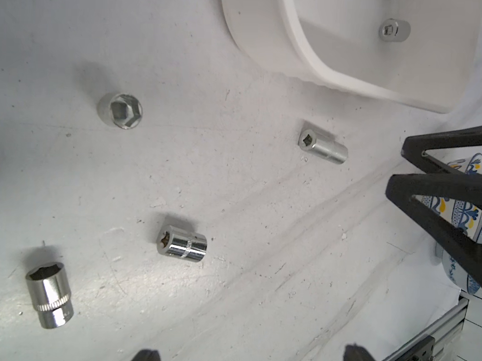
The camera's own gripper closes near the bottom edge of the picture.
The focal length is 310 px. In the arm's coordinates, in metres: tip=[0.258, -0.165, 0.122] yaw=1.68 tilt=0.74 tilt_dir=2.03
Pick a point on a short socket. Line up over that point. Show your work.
Short socket: at (48, 279)
Going straight down, the gripper lands at: (116, 244)
Offset right in the picture ≈ -0.035 m
Offset up in the picture ≈ -0.002 m
Picture right, in the arm's axes = (cos(yaw), sin(yaw)) = (cos(1.68), sin(1.68)) = (-0.109, 0.994)
Picture up, in the arm's axes = (-sin(yaw), cos(yaw)) = (-0.994, -0.109)
Move = offset right × picture right + offset up × picture up = -0.035 × (-0.109, 0.994) + (-0.002) × (-0.994, -0.109) = (0.006, -0.035) m
Goal = tip + move = (0.258, -0.165) + (0.006, -0.035) = (0.264, -0.200) m
Length of the move = √(0.006² + (-0.035)²) = 0.036 m
Lined up before moving (within 0.02 m)? 0.036 ≥ 0.02, so no
